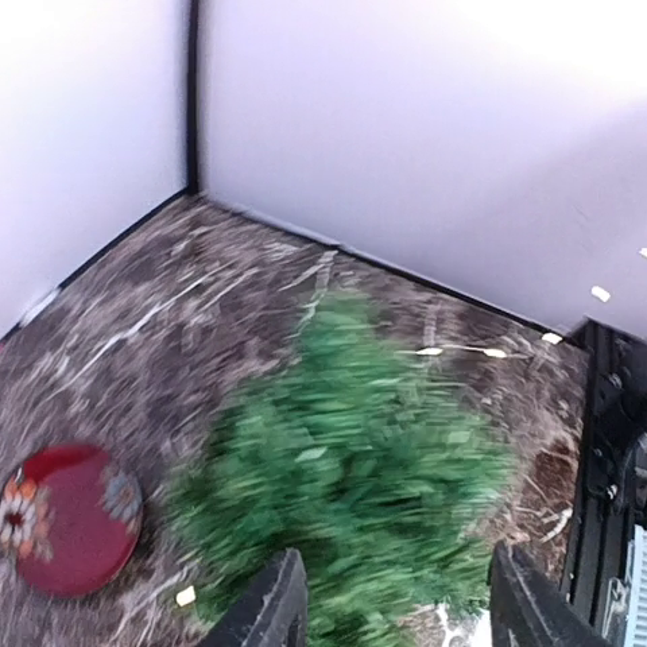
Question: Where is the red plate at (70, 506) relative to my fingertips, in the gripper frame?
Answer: left by 303mm, down by 209mm, forward by 180mm

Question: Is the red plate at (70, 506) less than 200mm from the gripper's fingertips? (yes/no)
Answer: no

